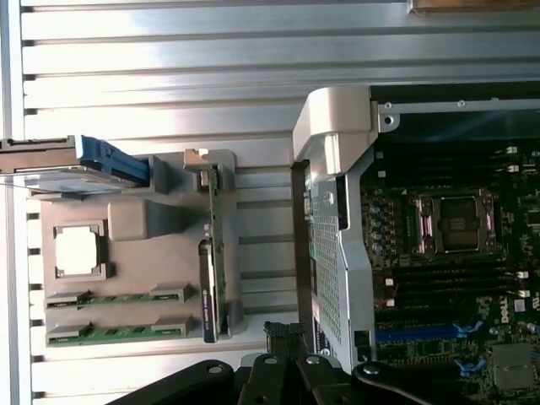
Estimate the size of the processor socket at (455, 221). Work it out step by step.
Real size ≈ 8.5 cm
Edge pixels: (418, 224), (493, 219)
Size in the image = √((493 - 418)² + (224 - 219)²) = 75 px
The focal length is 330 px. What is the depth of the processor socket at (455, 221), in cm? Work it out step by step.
Distance = focal length · real size / size in the image = 330 · 8.5 / 75 = 37.4 cm
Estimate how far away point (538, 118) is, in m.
0.289
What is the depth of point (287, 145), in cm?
38.5
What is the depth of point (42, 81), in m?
0.381
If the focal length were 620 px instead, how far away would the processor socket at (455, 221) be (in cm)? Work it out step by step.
Distance = focal length · real size / size in the image = 620 · 8.5 / 75 = 70.3 cm
